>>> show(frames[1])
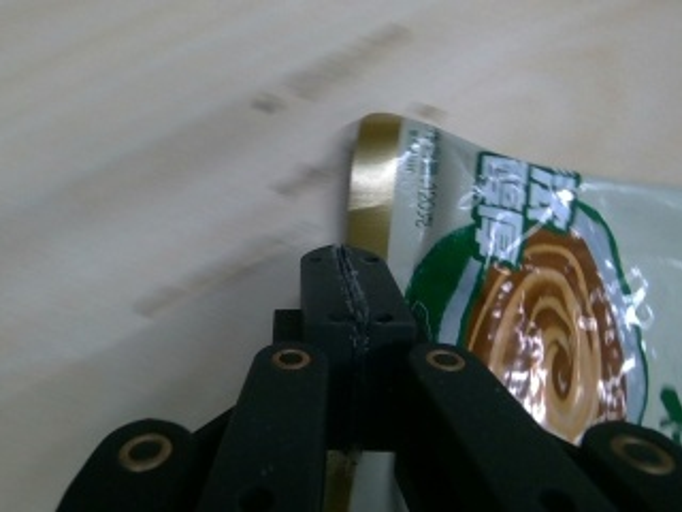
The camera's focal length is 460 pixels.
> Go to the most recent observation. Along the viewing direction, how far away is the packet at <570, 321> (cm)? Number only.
12.1
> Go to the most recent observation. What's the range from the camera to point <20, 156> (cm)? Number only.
11.3
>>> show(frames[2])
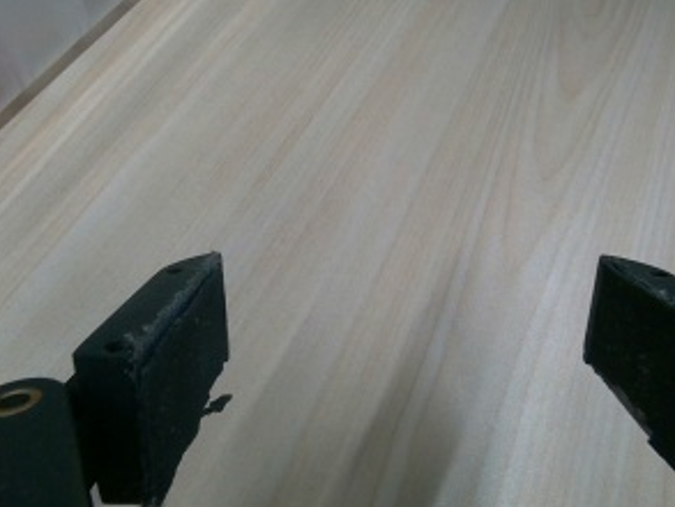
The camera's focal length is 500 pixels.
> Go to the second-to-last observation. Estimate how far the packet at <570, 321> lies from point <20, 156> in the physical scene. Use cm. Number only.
14.7
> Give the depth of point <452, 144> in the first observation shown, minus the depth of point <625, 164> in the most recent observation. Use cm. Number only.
-7.8
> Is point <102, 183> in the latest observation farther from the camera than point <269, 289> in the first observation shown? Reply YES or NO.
YES
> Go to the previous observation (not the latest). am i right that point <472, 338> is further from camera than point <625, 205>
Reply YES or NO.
NO
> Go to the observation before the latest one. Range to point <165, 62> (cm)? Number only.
12.5
